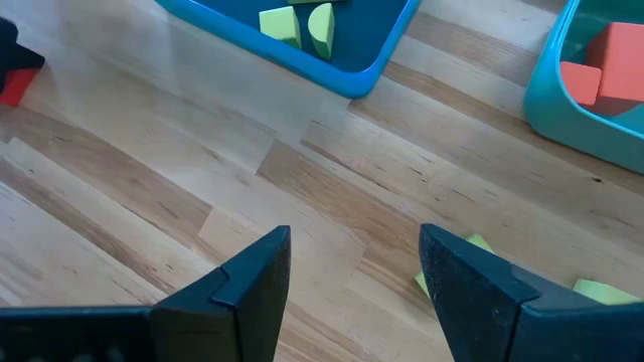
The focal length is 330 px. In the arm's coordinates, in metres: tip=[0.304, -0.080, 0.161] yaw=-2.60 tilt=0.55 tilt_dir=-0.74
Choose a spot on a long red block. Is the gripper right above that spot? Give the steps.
Long red block: pixel (18, 76)
Where the gripper would land: (375, 236)
Offset right in the picture ≈ -0.358 m
Offset up in the picture ≈ 0.162 m
Picture right, in the arm's axes = (cos(yaw), sin(yaw)) = (cos(-2.60), sin(-2.60)) = (-0.857, -0.516)
Picture up, in the arm's axes = (-sin(yaw), cos(yaw)) = (0.516, -0.857)
Move = offset right × picture right + offset up × picture up = -0.358 × (-0.857, -0.516) + 0.162 × (0.516, -0.857) = (0.390, 0.046) m
Goal = tip + move = (0.304, -0.080) + (0.390, 0.046) = (0.694, -0.034) m
Length of the move = √(0.390² + 0.046²) = 0.393 m
Lined up (within 0.02 m)? 0.393 ≥ 0.02, so no
